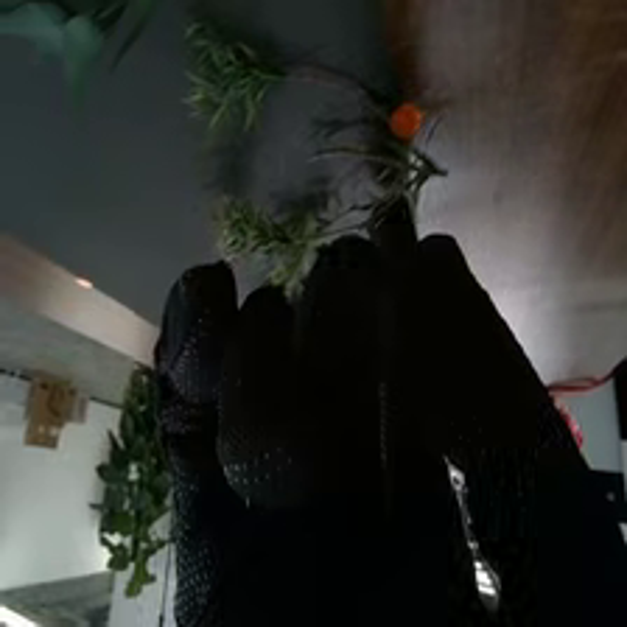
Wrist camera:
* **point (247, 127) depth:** 13.8 cm
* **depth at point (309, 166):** 14.9 cm
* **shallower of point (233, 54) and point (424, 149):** point (233, 54)
